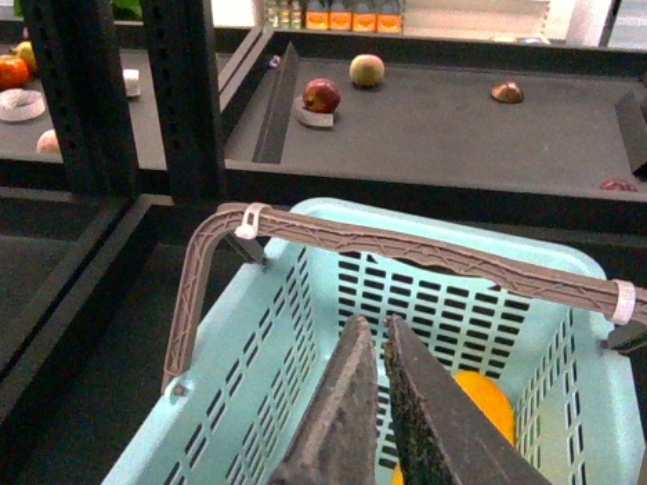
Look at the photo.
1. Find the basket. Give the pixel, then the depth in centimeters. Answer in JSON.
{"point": [279, 348], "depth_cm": 50.1}
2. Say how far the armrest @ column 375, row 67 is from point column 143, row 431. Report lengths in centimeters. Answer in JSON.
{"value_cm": null}
